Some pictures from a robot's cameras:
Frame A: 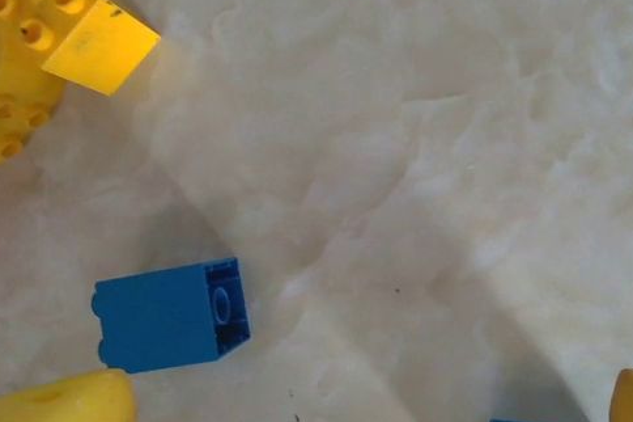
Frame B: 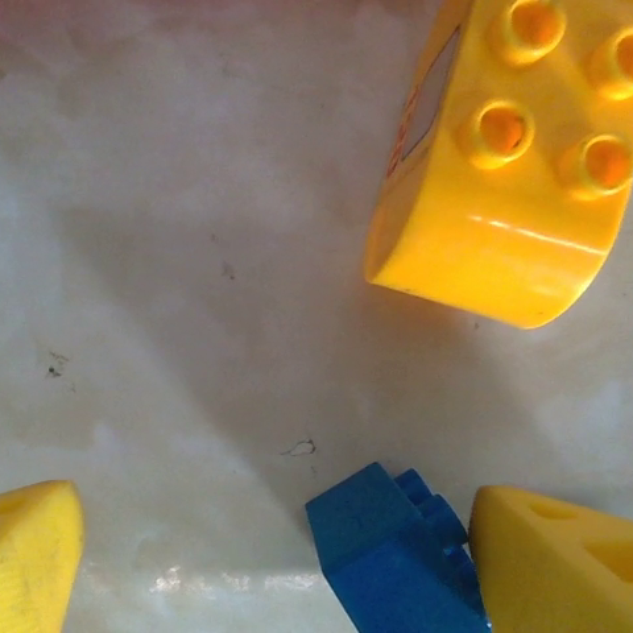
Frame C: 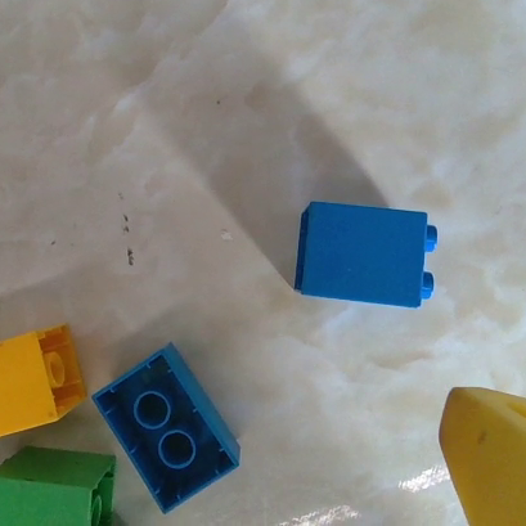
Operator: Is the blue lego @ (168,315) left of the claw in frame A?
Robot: yes
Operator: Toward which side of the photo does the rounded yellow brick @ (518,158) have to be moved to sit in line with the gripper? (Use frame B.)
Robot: left
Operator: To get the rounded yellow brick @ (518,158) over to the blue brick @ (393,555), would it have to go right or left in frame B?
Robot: left
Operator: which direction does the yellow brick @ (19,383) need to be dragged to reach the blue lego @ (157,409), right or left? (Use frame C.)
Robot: right
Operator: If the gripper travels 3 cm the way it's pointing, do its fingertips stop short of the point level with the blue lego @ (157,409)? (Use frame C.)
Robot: yes
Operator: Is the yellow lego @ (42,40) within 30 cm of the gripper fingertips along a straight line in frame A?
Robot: yes
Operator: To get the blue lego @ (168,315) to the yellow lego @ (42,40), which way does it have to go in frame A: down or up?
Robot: up
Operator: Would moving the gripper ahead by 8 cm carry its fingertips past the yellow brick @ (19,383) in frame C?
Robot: yes
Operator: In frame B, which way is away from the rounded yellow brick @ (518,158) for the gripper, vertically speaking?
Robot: down
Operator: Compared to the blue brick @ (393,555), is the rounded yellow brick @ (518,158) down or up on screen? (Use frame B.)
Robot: up
